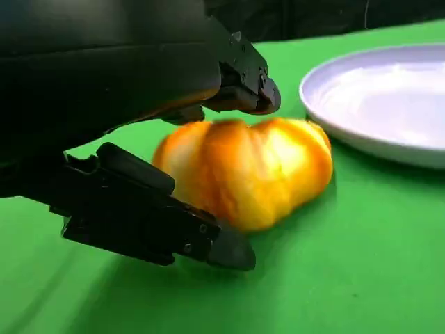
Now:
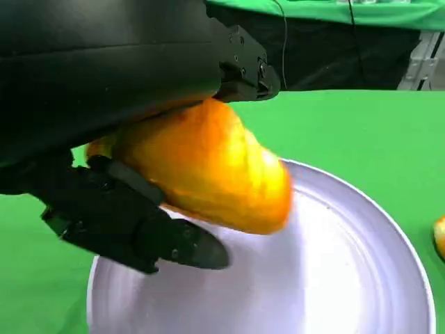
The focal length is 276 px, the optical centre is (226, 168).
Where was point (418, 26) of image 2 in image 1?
out of view
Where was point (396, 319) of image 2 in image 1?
out of view
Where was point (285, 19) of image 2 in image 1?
out of view
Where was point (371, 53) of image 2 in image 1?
out of view
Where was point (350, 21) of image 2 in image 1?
out of view
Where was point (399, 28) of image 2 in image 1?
out of view
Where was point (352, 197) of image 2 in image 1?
out of view
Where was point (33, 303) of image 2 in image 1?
hidden
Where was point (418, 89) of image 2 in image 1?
out of view
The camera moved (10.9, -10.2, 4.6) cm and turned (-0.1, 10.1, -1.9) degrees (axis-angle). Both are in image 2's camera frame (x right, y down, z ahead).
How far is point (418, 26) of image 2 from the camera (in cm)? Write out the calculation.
Match in image 1: out of view, so can't triangulate
Estimated depth ≈ 74.0 cm
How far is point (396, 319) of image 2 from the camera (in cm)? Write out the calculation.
Match in image 1: out of view, so can't triangulate
Estimated depth ≈ 14.7 cm
